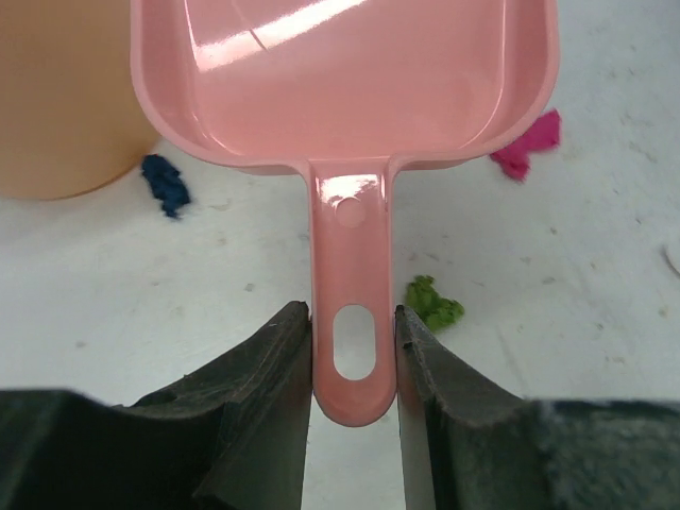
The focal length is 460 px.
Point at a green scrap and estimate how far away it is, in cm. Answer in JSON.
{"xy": [441, 310], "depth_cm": 35.1}
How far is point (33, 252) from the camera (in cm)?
37.7
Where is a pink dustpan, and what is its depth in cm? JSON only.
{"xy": [338, 90], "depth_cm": 15.8}
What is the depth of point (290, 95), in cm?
15.9
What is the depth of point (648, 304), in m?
0.375
